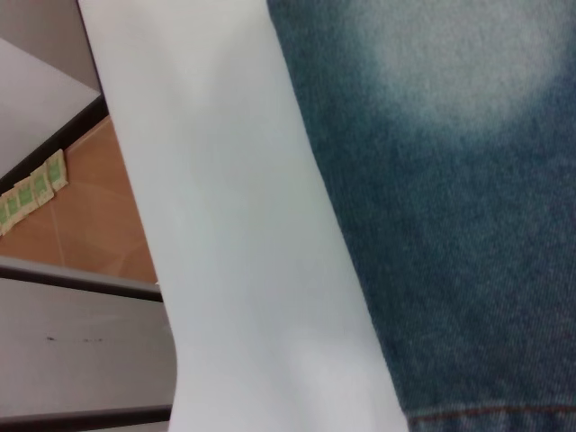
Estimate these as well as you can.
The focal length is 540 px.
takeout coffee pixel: Can't see any takeout coffee
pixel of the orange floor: x=82, y=217
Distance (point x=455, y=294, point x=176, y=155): 161 mm
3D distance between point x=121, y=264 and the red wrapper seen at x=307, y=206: Red wrapper not found
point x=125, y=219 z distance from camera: 1342 mm
